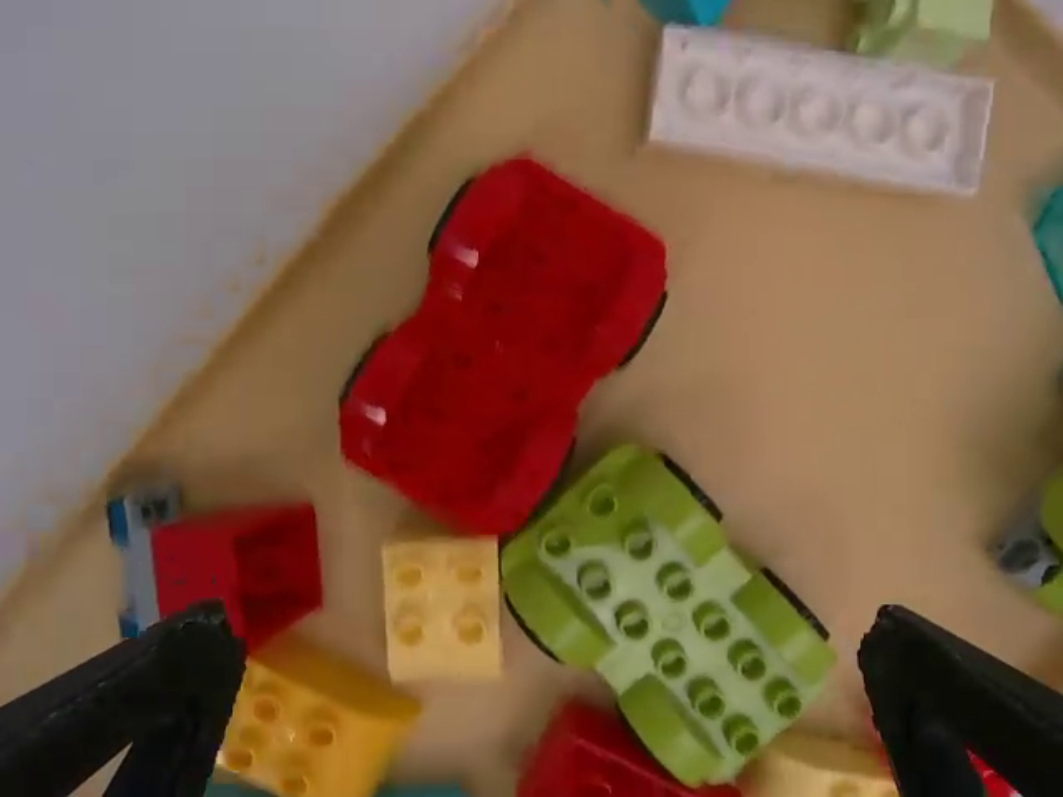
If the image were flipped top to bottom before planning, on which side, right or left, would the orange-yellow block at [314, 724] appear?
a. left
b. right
a
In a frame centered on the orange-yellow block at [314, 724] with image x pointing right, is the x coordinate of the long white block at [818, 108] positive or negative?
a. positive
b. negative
a
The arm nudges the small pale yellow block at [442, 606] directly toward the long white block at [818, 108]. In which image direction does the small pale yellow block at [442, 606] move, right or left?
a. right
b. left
a
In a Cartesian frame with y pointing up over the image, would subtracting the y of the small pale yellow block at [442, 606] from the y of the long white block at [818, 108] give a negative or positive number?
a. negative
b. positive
b
